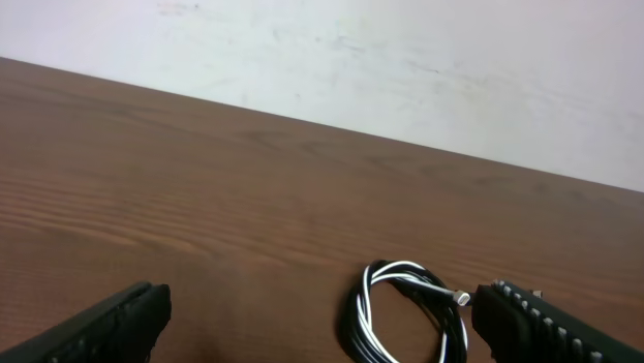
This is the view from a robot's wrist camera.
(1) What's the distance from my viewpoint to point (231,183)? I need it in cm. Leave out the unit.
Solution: 39.7
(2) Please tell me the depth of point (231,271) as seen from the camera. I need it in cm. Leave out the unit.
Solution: 29.3
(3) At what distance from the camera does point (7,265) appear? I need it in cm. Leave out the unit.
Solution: 24.9
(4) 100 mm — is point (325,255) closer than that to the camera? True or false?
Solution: False
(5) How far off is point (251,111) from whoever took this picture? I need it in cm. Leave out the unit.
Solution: 57.3
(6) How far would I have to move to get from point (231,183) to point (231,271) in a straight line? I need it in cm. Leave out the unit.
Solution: 13.1
